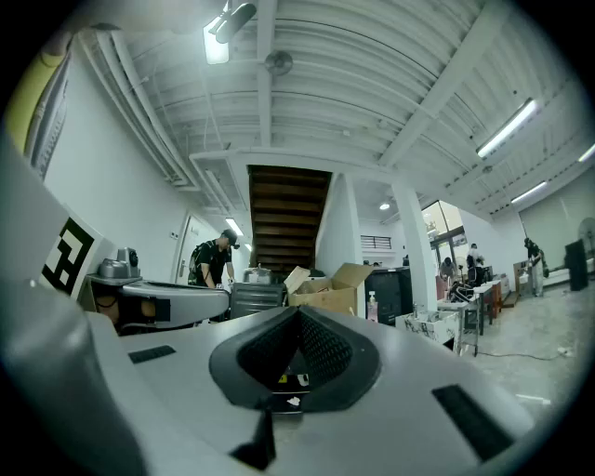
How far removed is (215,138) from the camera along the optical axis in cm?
145.3

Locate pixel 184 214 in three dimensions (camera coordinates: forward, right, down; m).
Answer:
(2.199, -2.137, -0.438)

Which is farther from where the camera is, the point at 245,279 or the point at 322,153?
the point at 245,279

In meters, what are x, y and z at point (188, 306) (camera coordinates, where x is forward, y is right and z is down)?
(0.106, -0.105, 0.066)

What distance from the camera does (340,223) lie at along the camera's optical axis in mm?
1949

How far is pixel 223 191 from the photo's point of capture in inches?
84.57

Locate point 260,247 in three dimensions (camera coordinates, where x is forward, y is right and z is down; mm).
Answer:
(2937, -804, 218)

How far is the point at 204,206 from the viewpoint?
2698mm

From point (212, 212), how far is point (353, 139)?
3091 mm

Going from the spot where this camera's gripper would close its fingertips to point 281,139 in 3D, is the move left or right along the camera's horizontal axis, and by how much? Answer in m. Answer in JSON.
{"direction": "left", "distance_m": 0.217}

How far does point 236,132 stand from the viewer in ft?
4.694

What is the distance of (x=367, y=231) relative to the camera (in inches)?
301.49

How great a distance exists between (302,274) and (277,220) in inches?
54.77

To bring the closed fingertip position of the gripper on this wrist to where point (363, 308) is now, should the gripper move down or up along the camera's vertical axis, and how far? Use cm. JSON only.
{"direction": "down", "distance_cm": 69.2}

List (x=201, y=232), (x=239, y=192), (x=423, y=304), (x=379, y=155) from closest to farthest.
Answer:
(x=423, y=304) → (x=379, y=155) → (x=239, y=192) → (x=201, y=232)

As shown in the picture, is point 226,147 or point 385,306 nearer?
point 385,306

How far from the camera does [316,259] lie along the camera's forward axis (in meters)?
3.176

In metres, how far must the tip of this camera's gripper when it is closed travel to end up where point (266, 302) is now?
1.321

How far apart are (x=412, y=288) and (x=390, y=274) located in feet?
1.168

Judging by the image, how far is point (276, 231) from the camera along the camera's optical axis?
2.624m

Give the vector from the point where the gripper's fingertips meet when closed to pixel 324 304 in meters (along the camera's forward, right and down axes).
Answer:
(0.976, 0.225, 0.498)

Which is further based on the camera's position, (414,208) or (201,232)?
(201,232)

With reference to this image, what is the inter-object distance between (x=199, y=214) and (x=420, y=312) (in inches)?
157.25

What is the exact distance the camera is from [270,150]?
4.936ft

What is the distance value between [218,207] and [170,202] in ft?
3.322

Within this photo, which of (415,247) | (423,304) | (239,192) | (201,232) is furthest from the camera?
(201,232)

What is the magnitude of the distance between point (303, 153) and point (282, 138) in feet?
1.235
